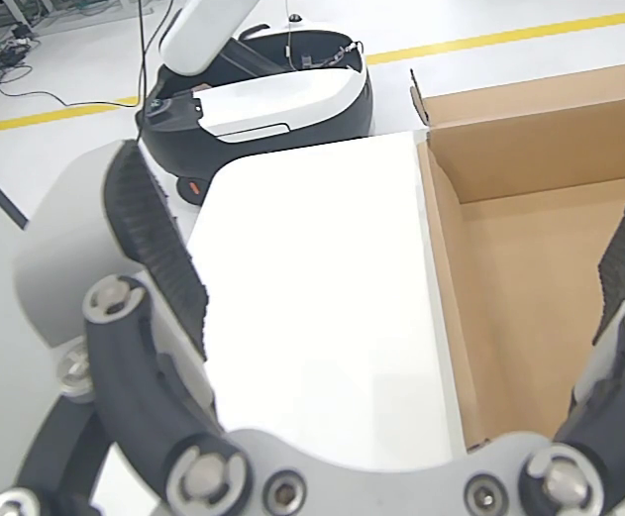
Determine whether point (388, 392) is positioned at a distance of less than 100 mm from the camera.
nope
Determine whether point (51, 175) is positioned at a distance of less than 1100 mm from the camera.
nope
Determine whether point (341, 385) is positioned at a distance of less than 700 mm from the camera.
yep
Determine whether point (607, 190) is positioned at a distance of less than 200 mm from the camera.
nope
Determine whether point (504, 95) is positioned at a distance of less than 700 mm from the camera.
yep
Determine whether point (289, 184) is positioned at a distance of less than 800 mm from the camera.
yep
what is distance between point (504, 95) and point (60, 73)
2870 mm
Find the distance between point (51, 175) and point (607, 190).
2151 mm
